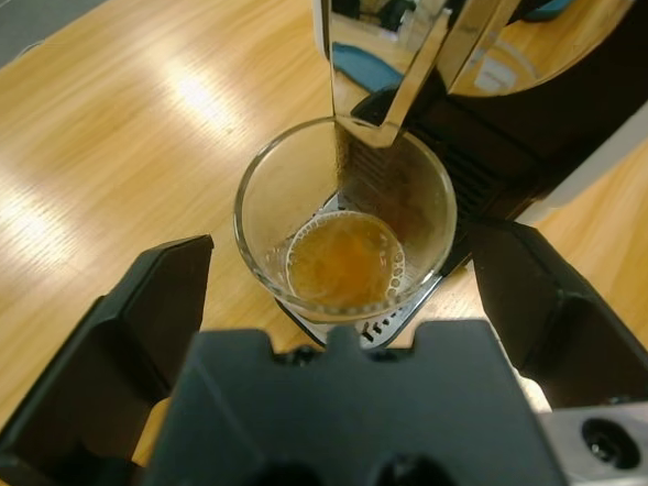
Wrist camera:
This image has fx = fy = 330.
The point at x=640, y=184: more than 18 cm from the lens or not? Write 1 for yes and 0 for no.
1
The point at x=221, y=150 is how far from the camera in centimeters?
25.2 cm
Tell me how far into the scene the point at x=136, y=48 sits, measured from the camera. Give it in centimeters.
29.8 cm
distance camera the point at x=207, y=485
Give it in centimeters.
3.8 cm
What is the depth value of the point at x=500, y=440 in centimeters?
4.0 cm
Compare the point at x=629, y=239 with the point at x=83, y=133: which one is closer to the camera?
the point at x=629, y=239
how far between the point at x=500, y=440 and the point at x=640, y=184
Give it in centimeters.
28.6 cm
Find the real distance, not the image one, between the point at x=221, y=150 and the point at x=629, y=239. Give it in centimeters.
29.3 cm
